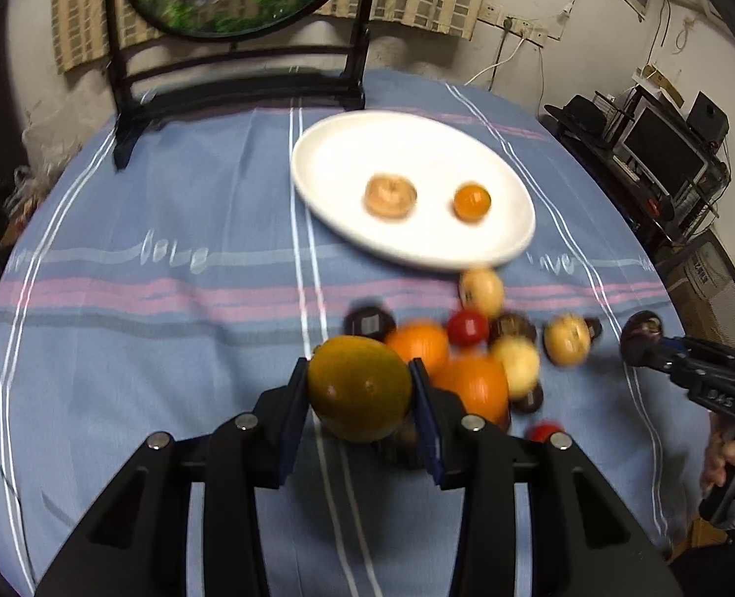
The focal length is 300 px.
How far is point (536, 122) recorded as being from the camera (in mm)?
514

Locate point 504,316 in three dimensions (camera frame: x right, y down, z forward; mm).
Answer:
(107, 14, 219)

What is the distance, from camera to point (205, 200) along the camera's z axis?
0.820ft

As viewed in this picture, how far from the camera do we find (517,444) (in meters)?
0.071

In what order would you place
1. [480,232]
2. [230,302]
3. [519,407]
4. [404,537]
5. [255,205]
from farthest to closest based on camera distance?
[480,232] → [255,205] → [230,302] → [519,407] → [404,537]

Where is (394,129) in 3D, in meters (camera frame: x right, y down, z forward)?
(0.036, -0.214, 0.340)

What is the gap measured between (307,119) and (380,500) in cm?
43.8

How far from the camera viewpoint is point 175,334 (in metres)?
0.179

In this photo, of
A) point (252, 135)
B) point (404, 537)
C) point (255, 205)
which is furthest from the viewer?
point (252, 135)

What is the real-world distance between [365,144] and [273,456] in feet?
1.116

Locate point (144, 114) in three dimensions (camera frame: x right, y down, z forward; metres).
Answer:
(-0.318, -0.261, 0.283)

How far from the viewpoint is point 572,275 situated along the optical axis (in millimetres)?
277

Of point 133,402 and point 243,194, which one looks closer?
point 133,402

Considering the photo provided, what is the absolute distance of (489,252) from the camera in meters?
0.258

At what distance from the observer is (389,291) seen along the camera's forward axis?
0.769 ft

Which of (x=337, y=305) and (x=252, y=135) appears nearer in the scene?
(x=337, y=305)

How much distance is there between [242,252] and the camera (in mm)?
230

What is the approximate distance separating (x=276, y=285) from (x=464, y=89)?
0.581m

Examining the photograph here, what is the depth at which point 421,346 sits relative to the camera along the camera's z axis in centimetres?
17.2

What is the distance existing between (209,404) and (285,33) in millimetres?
1067

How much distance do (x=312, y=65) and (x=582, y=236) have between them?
992 mm

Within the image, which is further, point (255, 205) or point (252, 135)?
point (252, 135)

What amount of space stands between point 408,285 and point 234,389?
0.151m
